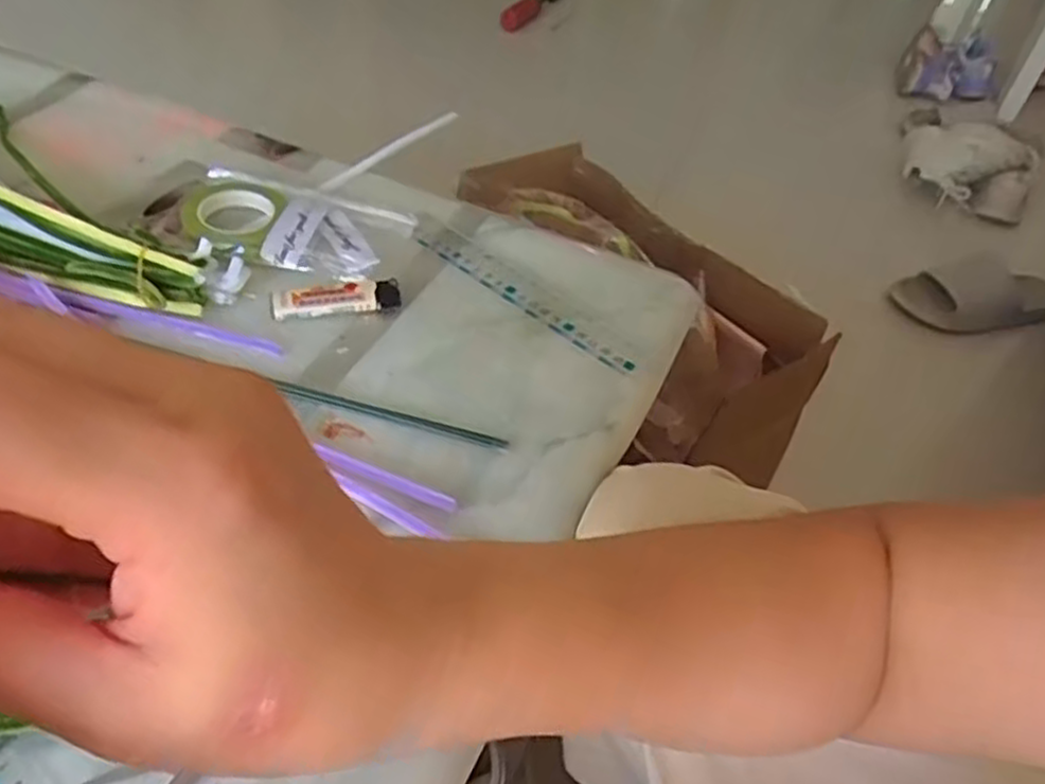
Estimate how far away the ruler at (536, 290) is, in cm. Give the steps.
Edge pixels: (419, 221), (637, 366)
Physical size ≈ 17.2 cm
Size in the image = √((637 − 419)² + (366 − 221)²) = 262 px
Focal length ≈ 790 px
Depth = focal length × physical size ÷ size in the image = 790 × 17.2 ÷ 262 = 51.9 cm
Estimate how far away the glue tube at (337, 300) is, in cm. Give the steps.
Edge pixels: (271, 304), (401, 293)
Physical size ≈ 8.2 cm
Size in the image = √((401 − 271)² + (304 − 293)²) = 130 px
Depth = focal length × physical size ÷ size in the image = 790 × 8.2 ÷ 130 = 49.8 cm
